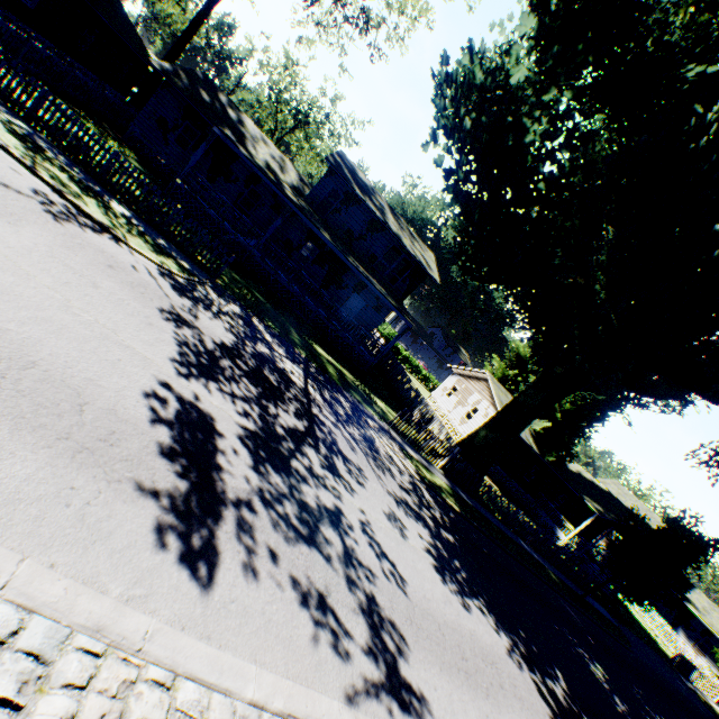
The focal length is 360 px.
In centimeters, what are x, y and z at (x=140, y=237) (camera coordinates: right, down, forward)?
(-701, -391, 1154)

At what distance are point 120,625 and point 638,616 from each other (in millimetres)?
52032

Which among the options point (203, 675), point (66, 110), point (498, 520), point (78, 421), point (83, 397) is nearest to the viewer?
point (203, 675)

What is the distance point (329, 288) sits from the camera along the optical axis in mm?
26609

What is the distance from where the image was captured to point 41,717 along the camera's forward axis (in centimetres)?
269

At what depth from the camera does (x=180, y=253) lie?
13.4 meters

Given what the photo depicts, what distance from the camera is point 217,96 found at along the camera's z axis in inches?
965

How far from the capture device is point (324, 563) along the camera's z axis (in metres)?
6.44

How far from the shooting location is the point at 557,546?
22078 mm

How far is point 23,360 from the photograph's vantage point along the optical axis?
16.2ft

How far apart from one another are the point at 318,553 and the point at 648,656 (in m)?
30.6

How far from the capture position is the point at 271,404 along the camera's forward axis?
31.8 feet

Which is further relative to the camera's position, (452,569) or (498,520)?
(498,520)

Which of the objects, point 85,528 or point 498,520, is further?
point 498,520

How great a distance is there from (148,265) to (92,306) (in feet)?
13.2

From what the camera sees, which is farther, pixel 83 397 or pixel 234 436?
pixel 234 436

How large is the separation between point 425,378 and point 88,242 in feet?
153

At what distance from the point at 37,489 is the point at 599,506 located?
123ft

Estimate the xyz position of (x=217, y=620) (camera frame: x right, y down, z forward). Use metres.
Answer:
(-1.67, 3.07, 4.23)

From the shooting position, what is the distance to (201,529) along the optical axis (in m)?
5.02

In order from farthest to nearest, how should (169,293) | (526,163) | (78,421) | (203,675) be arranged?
(526,163) > (169,293) > (78,421) > (203,675)

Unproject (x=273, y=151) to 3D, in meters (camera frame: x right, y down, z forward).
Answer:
(-6.36, -15.43, 26.61)

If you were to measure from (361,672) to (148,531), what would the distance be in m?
3.66
